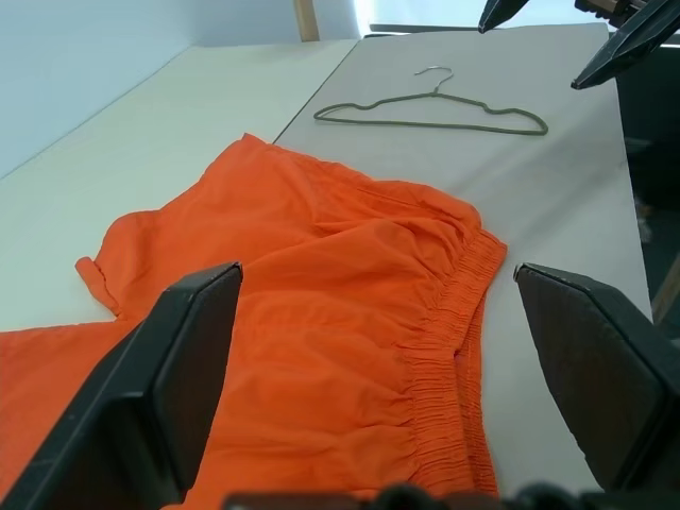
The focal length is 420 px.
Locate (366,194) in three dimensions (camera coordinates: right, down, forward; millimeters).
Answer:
(26, -58, 387)

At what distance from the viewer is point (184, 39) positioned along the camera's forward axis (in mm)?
822

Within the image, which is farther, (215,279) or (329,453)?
(329,453)

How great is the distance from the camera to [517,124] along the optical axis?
1.461 feet

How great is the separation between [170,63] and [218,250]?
61.2 cm

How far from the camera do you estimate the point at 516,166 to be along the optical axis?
0.396 metres

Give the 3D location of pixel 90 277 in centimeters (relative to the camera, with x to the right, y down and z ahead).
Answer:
(-22.3, 1.8, 37.7)

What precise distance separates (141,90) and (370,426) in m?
0.722

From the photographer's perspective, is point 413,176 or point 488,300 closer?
point 488,300

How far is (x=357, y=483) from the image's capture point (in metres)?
0.215

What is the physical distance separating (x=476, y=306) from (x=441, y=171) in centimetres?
17.7

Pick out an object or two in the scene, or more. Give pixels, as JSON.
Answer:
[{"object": "hanger", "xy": [430, 109]}]

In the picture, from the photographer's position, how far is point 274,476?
225 mm

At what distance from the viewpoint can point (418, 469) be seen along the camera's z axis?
21.6cm

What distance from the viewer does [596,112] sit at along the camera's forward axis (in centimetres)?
43.6

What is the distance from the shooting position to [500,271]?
1.012 feet

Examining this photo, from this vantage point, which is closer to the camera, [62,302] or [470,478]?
[470,478]

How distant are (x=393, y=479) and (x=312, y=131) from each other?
0.407 metres
